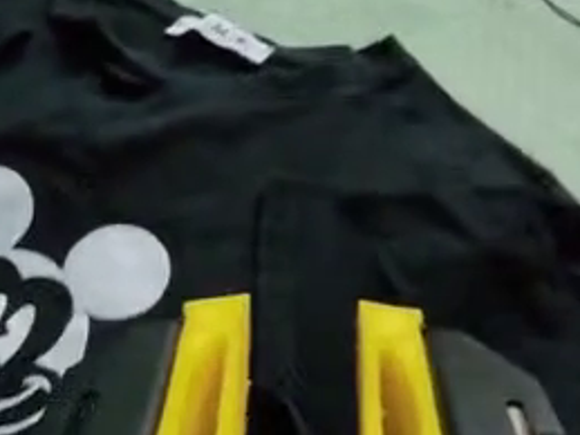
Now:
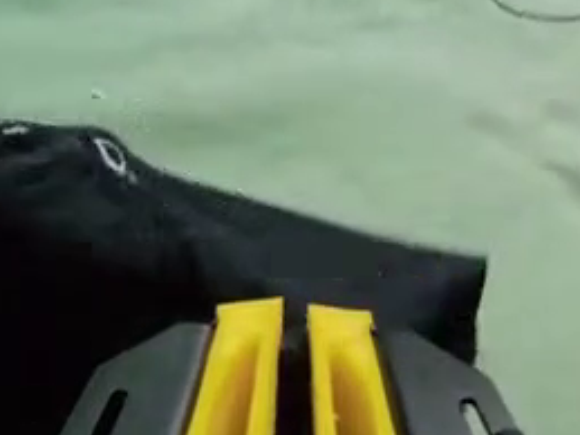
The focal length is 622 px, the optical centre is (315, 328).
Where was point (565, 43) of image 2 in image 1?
out of view
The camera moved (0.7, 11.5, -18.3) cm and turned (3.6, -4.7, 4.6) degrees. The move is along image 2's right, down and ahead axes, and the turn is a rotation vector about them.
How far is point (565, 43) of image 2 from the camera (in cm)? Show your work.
Match in image 1: out of view, so can't triangulate
Estimated depth ≈ 65.1 cm
